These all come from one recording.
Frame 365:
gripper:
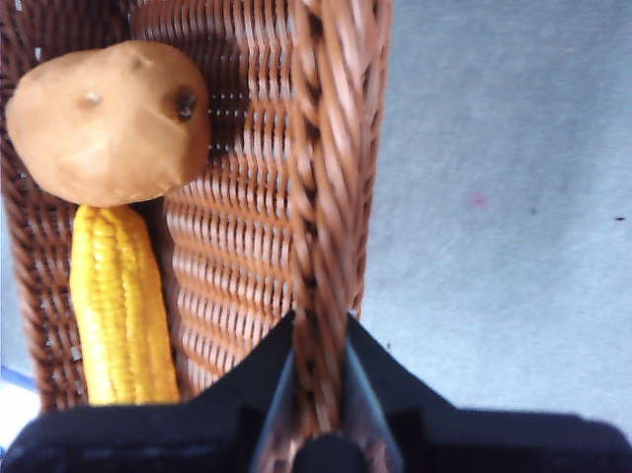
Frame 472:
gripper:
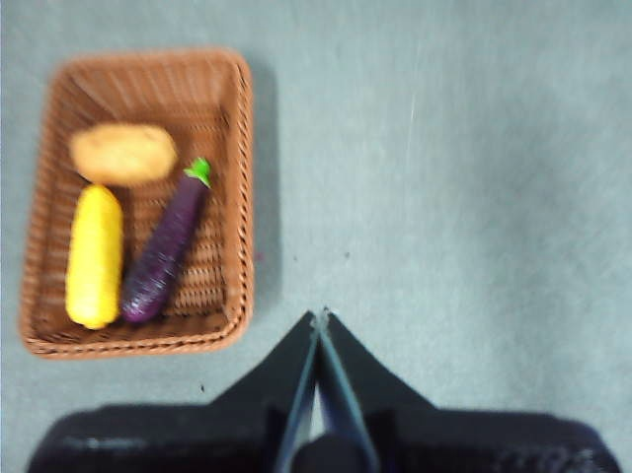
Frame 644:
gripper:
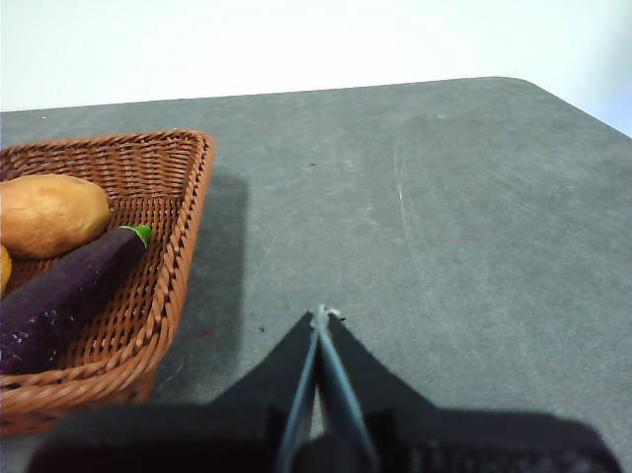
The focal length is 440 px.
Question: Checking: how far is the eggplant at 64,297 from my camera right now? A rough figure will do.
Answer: 260 mm

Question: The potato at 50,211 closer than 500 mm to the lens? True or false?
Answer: true

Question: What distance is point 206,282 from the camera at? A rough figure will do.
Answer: 335 mm

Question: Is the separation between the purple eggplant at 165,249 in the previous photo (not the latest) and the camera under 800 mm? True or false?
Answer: true

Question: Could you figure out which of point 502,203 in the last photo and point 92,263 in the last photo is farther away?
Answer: point 502,203 in the last photo

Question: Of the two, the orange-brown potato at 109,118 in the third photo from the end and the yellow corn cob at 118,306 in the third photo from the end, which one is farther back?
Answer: the yellow corn cob

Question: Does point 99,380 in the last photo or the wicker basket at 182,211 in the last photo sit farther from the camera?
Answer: the wicker basket at 182,211 in the last photo

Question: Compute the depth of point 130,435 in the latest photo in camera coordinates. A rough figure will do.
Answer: 53 mm

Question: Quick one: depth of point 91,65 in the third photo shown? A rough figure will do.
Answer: 660 mm

